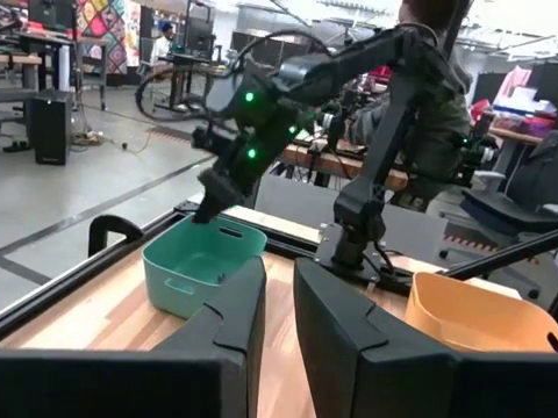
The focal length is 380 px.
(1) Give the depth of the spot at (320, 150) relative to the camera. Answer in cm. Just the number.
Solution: 182.2
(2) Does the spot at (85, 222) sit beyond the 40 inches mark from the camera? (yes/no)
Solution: Yes.
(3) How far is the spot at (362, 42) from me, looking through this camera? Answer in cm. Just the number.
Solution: 55.8
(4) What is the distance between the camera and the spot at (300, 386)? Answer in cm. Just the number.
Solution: 46.8
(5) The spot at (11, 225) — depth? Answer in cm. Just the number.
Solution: 224.4
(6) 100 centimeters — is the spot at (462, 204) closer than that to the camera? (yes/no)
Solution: No.
